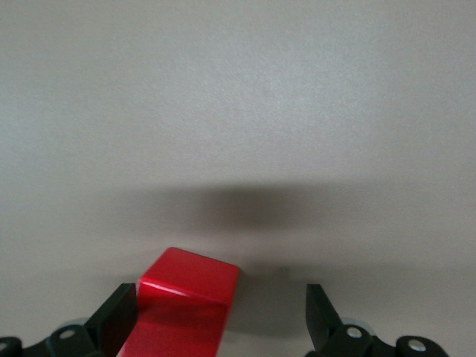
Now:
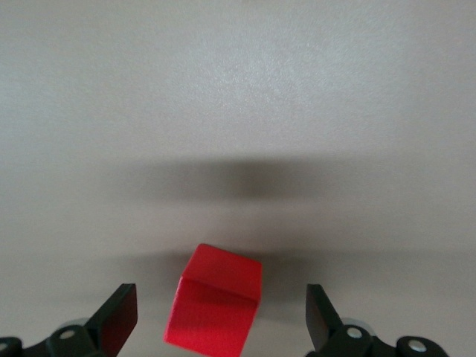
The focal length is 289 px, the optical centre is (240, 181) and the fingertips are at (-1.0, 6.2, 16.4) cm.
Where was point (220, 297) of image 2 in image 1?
[186, 301]
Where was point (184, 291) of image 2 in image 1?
[144, 295]
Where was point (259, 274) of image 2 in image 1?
[235, 278]
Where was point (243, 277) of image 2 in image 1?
[215, 280]
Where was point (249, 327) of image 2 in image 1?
[221, 332]
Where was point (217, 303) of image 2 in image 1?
[182, 308]
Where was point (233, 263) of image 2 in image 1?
[205, 266]
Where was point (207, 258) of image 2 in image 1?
[174, 261]
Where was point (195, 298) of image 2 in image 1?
[157, 304]
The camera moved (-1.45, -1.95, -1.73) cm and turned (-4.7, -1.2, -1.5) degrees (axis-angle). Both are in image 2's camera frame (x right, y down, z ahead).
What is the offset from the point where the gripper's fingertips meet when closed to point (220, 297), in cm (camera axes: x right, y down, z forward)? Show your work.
Same point in image 1: (186, 301)
Lens distortion: small
Without the rotation = (186, 301) rotated by (4.7, 1.2, 1.5) degrees = (191, 272)
Shift in x = 191 - 220 = -29 px
Pixels from centre = 191 - 240 = -49 px
Depth = (focal length * move right - pixels from centre * move ahead) / shift = (289 * (-1.45) - (-49) * (-1.73)) / (-29) = (-419.05 - 84.77) / (-29) = -503.82 / (-29) = 17.4 cm
Right of the camera = (x - centre x) * depth / focal length = (220 - 240) * 17.4 / 289 = -1.2 cm
Down from the camera = (y - centre y) * depth / focal length = (297 - 181) * 17.4 / 289 = 7.0 cm
From the fingertips = (right, down, depth) - fingertips = (-1.2, 7.0, 17.4) - (-1.0, 6.2, 16.4) = (-0.2, 0.8, 1.0) cm
Would the fingertips close on that exact spot? maybe
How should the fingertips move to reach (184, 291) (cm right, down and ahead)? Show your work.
Same point in image 1: (144, 295)
Lens distortion: small
Without the rotation = (144, 295) rotated by (4.7, 1.2, 1.5) degrees = (151, 265)
Shift in x = 151 - 184 = -33 px
Pixels from centre = 151 - 240 = -89 px
Depth = (focal length * move right - pixels from centre * move ahead) / shift = (289 * (-1.45) - (-89) * (-1.73)) / (-33) = (-419.05 - 153.97) / (-33) = -573.02 / (-33) = 17.4 cm
Right of the camera = (x - centre x) * depth / focal length = (184 - 240) * 17.4 / 289 = -3.4 cm
Down from the camera = (y - centre y) * depth / focal length = (291 - 181) * 17.4 / 289 = 6.6 cm
From the fingertips = (right, down, depth) - fingertips = (-3.4, 6.6, 17.4) - (-1.0, 6.2, 16.4) = (-2.4, 0.4, 1.0) cm
Would the fingertips close on that exact spot? maybe
